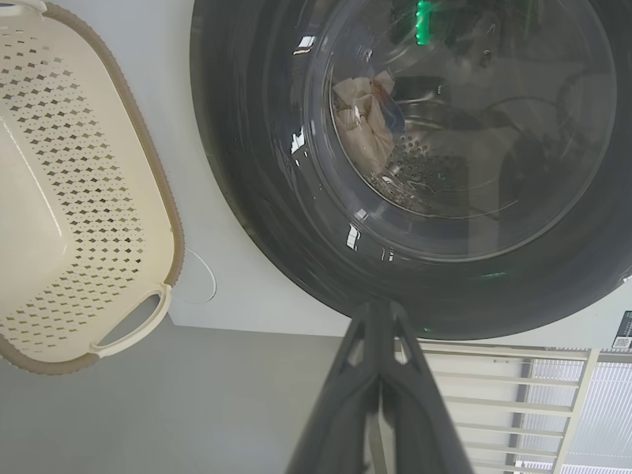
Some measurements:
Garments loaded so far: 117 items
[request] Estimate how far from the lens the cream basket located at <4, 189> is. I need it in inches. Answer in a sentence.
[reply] It's about 17.6 inches away.
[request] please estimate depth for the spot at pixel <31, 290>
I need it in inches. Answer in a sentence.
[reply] The spot at pixel <31, 290> sits about 18.0 inches away.
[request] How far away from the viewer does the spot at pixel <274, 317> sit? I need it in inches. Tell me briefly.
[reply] Somewhere near 22.1 inches.
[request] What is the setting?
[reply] An indoor laundry area
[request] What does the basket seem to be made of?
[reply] Plastic
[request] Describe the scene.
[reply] A gripper points toward the round, dark-rimmed glass door of a white front-loading washing machine, with some light-coloured fabric visible inside the drum. The view appears rotated, and a perforated laundry basket is at the left. Beyond the machine are a plain grey-white surface and a railing with slatted blinds.
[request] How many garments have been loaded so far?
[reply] So far, 117 items have been loaded.
